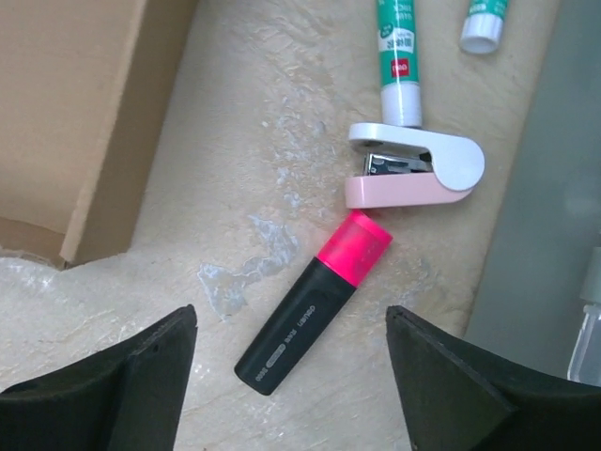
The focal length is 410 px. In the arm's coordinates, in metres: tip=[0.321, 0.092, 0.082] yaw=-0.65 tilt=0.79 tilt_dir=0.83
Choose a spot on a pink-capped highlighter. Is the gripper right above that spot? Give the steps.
Pink-capped highlighter: pixel (314, 301)
Spot straight below the gripper: (280, 276)
Offset right in the image: about 0.016 m
Offset up in the image: about -0.011 m
Image right, in the arm's axes = (cos(yaw), sin(yaw)) = (cos(-0.65), sin(-0.65)) = (0.796, -0.605)
Image up, in the arm's axes = (-sin(yaw), cos(yaw)) = (0.605, 0.796)
Move = offset right * image right + offset up * image up = 0.016 * (0.796, -0.605) + (-0.011) * (0.605, 0.796) = (0.006, -0.018) m
Target = tip + move = (0.321, 0.092) + (0.006, -0.018) = (0.327, 0.074) m
Distance to move = sqrt(0.006^2 + (-0.018)^2) = 0.019 m
Lined up (within 0.02 m)? 0.019 < 0.02, so yes
